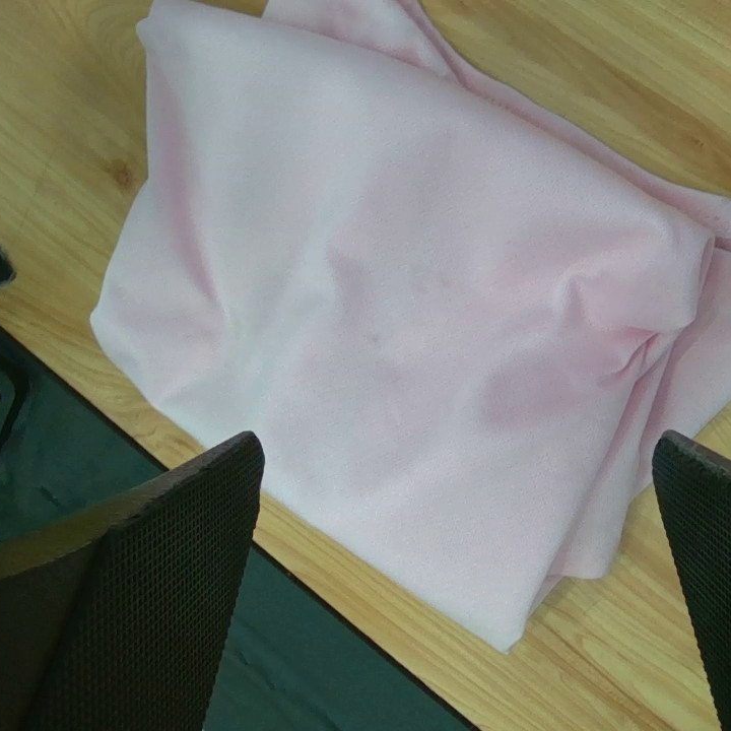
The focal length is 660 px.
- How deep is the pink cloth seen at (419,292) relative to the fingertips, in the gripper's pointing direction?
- ~4.0 inches
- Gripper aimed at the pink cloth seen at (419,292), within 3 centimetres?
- nope
